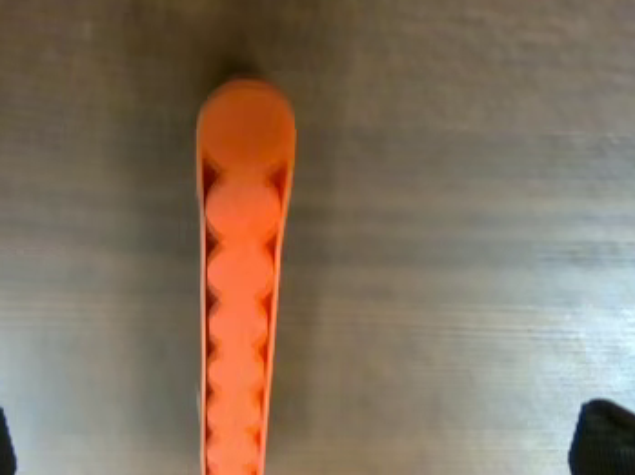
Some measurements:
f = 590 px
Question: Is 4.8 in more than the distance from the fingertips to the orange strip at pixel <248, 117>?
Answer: yes

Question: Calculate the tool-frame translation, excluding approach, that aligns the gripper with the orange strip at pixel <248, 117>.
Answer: left: 0.3 in; up: 1.7 in

